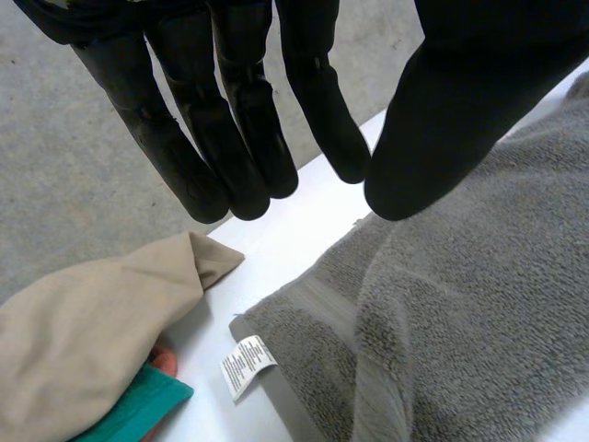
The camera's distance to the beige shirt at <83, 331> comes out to 0.284 metres.
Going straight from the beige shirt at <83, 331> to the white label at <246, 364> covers 0.132 metres.
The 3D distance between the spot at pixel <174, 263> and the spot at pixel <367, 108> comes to 0.599 metres.
